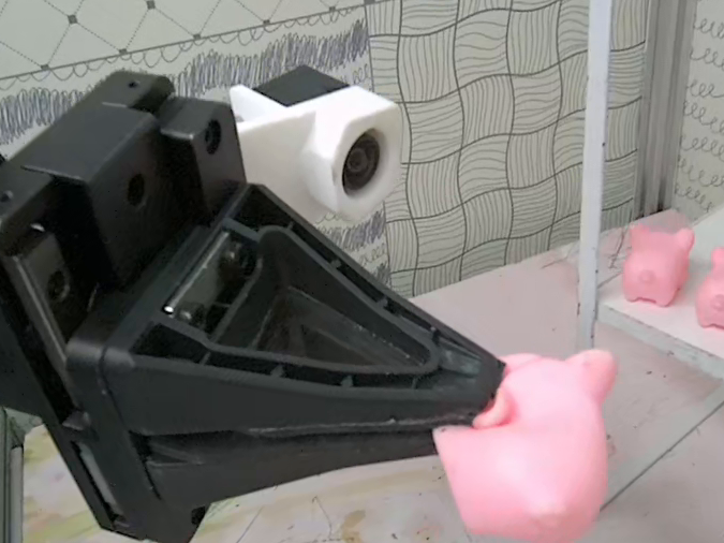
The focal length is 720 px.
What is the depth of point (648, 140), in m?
0.818
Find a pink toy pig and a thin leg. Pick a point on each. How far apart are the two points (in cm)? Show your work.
Pink toy pig: pixel (526, 467), depth ≈ 14.1 cm
Thin leg: pixel (590, 292), depth ≈ 38.5 cm
Offset across the image ≈ 9.9 cm
Depth offset = 38.5 - 14.1 = 24.4 cm
Distance = sqrt(offset across the image^2 + depth offset^2) = sqrt(9.9^2 + 24.4^2) = 26.3 cm
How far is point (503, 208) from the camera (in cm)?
78.7
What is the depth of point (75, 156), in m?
0.148
